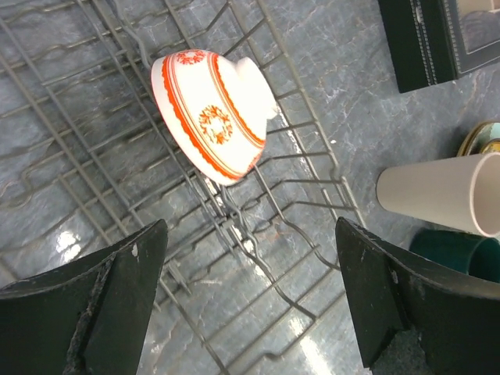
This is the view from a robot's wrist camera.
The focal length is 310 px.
**Question:** To get the beige cup seen at (454, 193) out of the picture by the longest sideways route, do I slide it right or left?
**Answer:** Left.

**Question:** During a left-to-right gripper sweep in the camera's view, is the beige cup seen at (454, 193) reached before or after the gripper's present spot?
**Answer:** After.

